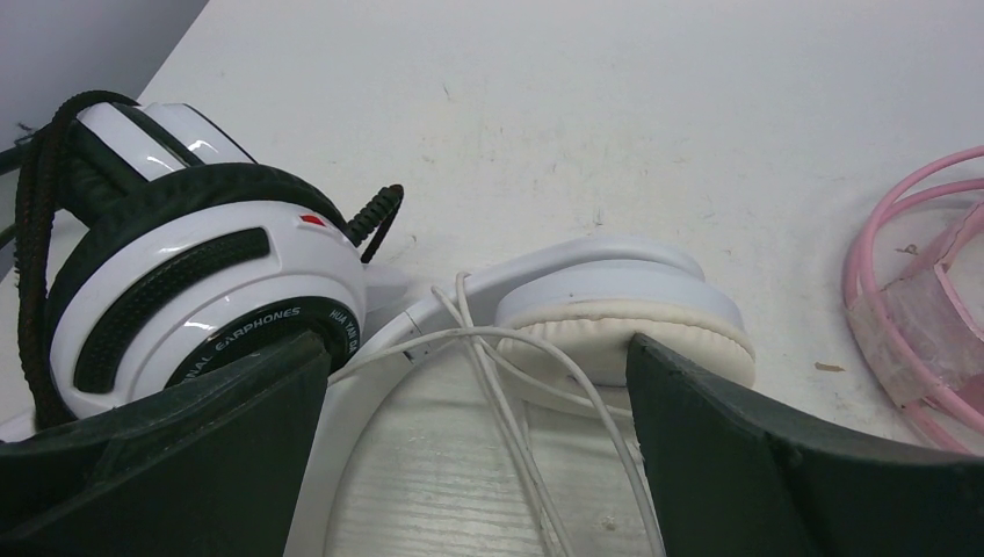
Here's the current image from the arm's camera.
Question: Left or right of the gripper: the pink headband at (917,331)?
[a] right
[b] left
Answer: a

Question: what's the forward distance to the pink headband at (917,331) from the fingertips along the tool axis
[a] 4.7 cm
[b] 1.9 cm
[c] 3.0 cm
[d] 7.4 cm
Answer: c

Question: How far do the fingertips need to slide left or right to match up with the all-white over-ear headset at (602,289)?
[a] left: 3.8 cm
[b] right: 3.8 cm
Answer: b

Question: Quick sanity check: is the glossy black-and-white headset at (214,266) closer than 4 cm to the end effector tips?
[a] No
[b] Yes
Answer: a

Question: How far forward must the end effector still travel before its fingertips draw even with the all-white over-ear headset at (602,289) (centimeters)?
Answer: 1.1 cm

